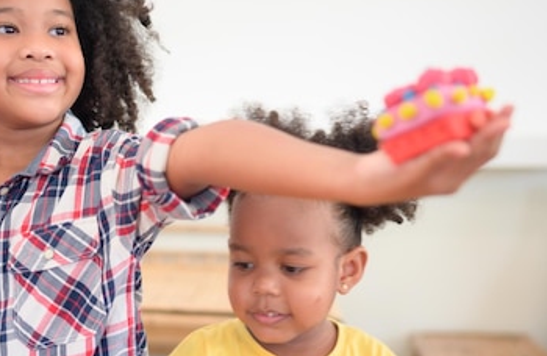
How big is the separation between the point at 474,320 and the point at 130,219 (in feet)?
9.85

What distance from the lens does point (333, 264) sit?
3.42 feet

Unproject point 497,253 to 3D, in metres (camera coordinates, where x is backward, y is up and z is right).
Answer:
(-3.67, -0.32, 0.93)

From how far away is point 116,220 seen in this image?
35.6 inches

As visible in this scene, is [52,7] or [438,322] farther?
[438,322]

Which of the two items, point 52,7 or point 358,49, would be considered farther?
point 358,49

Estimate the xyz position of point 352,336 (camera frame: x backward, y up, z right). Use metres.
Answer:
(-1.08, -0.20, 0.10)

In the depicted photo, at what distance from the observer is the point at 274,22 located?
3.69 m

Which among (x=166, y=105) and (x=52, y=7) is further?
(x=166, y=105)

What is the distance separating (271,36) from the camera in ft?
12.1

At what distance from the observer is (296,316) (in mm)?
991

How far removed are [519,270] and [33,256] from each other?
10.0ft

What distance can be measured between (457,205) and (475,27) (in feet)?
2.42

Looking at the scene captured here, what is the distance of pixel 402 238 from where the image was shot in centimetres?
366

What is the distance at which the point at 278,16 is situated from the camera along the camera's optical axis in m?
3.69

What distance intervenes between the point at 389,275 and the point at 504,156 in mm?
685

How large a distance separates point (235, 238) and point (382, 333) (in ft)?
9.21

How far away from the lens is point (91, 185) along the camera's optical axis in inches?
36.1

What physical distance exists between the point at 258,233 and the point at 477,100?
460mm

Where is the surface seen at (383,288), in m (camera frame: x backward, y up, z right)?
(-3.67, -0.47, 0.46)

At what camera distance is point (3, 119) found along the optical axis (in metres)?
0.99
